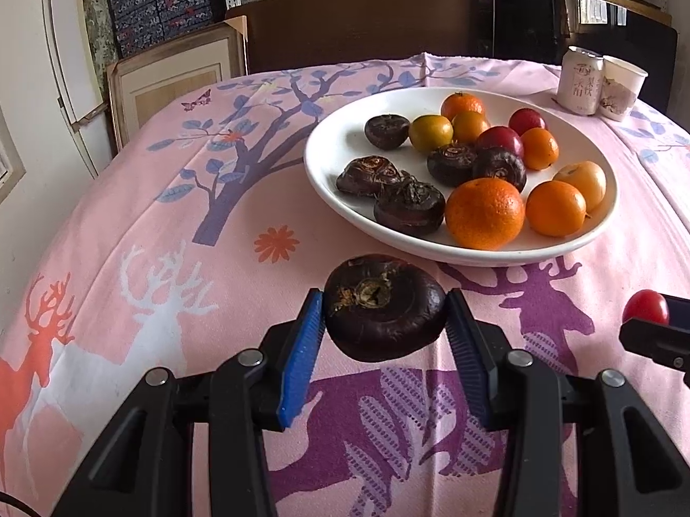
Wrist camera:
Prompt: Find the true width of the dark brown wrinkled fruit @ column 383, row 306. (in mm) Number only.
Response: 44

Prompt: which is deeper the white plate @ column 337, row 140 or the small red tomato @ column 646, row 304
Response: white plate

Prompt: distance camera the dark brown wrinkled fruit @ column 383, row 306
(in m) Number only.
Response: 0.109

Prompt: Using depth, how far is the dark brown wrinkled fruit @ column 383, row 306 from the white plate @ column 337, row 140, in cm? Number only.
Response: 20.4

